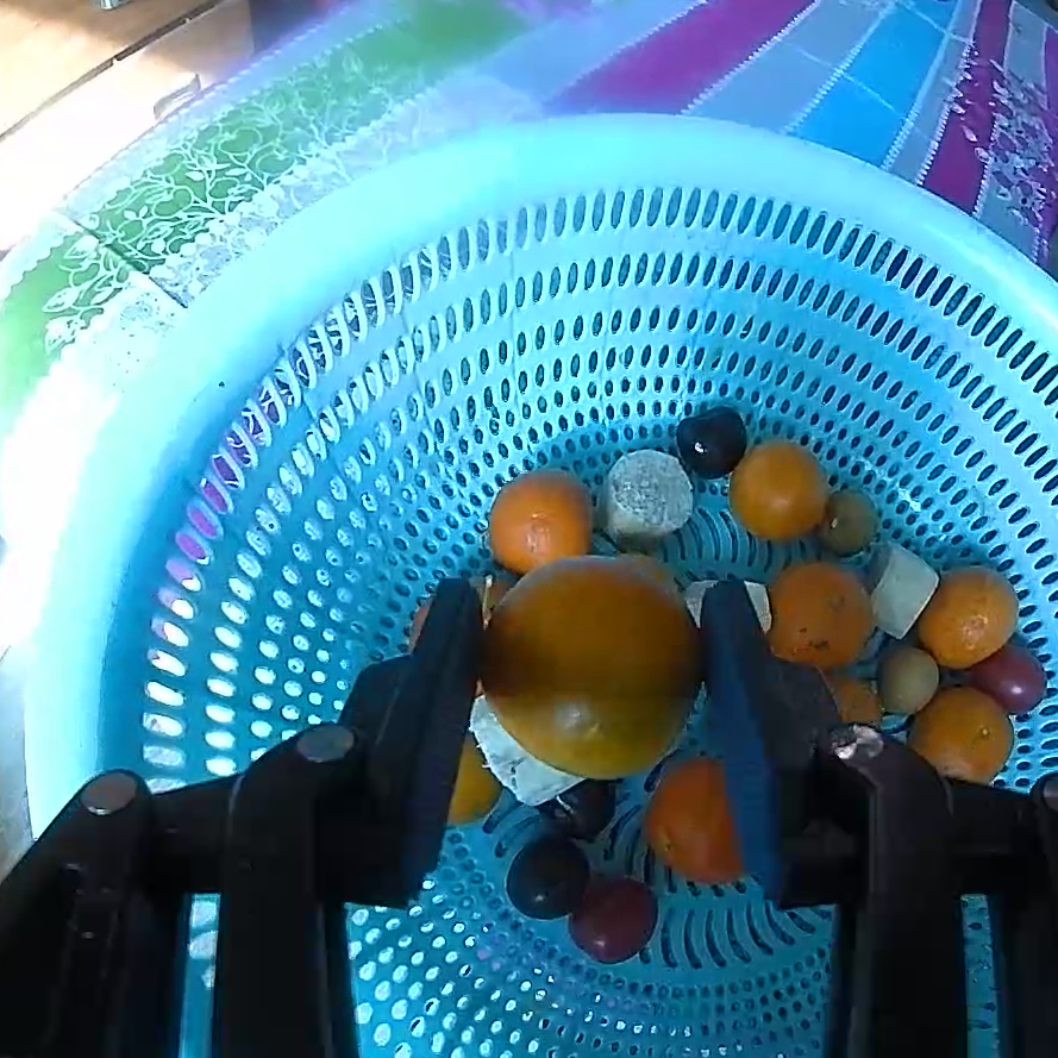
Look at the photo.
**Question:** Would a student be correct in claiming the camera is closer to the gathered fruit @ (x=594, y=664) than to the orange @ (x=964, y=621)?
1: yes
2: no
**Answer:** 1

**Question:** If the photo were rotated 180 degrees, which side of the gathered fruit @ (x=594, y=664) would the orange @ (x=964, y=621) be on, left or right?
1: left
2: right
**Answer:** 1

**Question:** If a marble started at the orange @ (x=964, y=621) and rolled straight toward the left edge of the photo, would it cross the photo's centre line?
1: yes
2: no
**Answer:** 1

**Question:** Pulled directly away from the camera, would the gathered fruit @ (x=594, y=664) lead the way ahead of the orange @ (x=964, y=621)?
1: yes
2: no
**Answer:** 2

